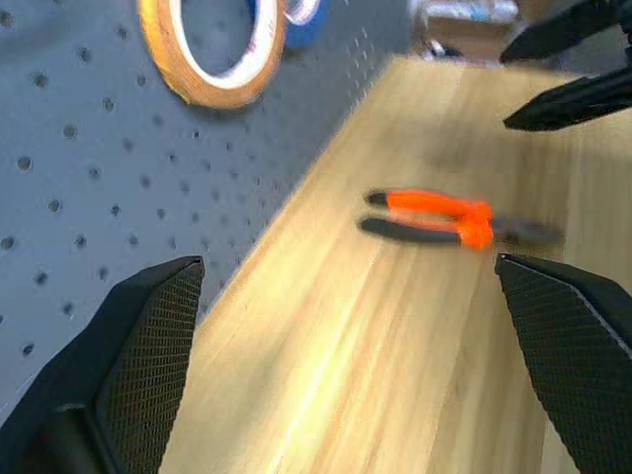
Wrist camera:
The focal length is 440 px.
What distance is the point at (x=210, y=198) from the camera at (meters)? 0.288
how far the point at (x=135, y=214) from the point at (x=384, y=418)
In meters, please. 0.186
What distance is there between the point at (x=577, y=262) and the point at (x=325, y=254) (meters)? 0.189
